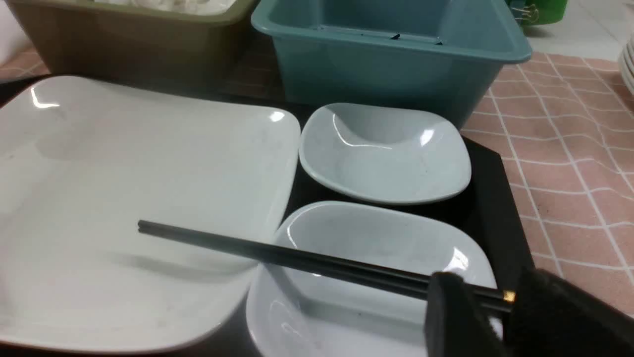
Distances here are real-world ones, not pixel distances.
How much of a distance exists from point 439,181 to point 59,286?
26.7 centimetres

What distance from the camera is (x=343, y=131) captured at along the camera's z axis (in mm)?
403

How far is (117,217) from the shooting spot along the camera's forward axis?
0.307 meters

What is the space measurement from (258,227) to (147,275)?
0.245 ft

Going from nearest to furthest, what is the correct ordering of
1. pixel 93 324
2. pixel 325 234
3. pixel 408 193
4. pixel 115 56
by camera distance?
pixel 93 324 → pixel 325 234 → pixel 408 193 → pixel 115 56

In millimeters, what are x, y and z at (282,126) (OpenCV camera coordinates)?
(-38, -53, 395)

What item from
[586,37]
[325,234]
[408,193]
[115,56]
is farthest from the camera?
[586,37]

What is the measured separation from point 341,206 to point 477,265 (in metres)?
0.092

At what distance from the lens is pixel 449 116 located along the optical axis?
0.417m

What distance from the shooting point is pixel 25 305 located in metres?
0.249

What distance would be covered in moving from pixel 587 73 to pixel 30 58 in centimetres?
66.0

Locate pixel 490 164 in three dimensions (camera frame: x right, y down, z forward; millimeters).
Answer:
(132, -18, 362)

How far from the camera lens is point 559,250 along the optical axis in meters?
0.341

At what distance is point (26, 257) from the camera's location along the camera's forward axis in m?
0.276

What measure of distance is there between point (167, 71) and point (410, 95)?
22.4cm

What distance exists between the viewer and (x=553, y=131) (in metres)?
0.467

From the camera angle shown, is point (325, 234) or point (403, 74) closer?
point (325, 234)

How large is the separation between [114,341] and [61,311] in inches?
1.81

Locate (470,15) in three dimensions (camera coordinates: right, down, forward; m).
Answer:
(0.174, -0.206, 0.542)

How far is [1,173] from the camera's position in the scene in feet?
1.091

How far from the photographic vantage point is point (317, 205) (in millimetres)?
292

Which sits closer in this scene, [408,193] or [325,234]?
[325,234]

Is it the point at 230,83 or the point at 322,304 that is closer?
the point at 322,304
